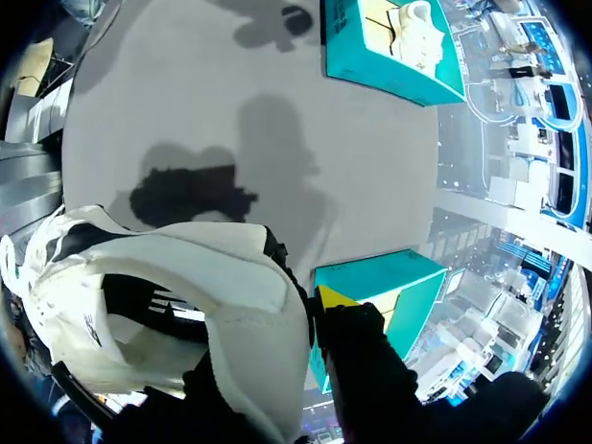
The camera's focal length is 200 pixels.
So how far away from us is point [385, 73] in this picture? Depth: 26.7 cm.
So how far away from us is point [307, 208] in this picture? Depth: 39.6 cm.
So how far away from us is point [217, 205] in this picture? Depth: 35.0 cm.
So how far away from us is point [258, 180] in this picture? Depth: 35.7 cm.
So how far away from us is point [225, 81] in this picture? Depth: 28.5 cm.
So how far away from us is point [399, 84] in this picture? Depth: 30.5 cm.
